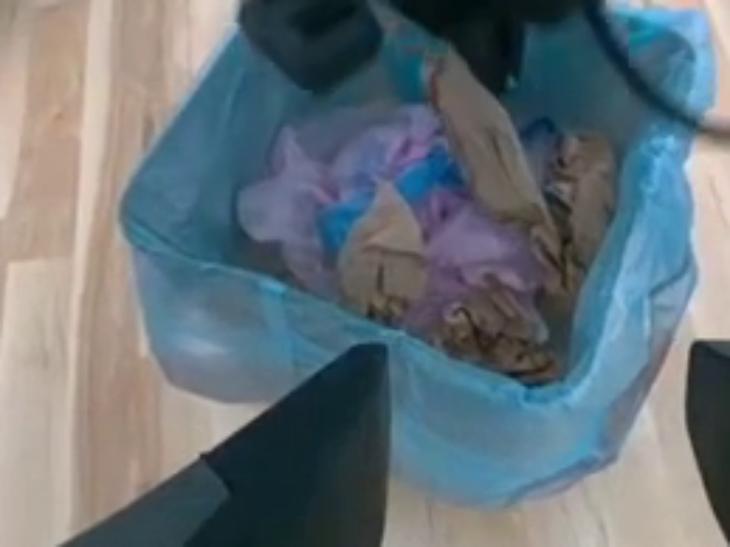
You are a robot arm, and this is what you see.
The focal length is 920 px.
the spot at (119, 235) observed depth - 64 centimeters
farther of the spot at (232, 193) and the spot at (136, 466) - the spot at (136, 466)
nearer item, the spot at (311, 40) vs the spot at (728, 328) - the spot at (311, 40)
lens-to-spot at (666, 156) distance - 37 centimeters
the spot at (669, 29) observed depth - 39 centimeters
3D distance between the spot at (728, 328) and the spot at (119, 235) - 41 centimeters
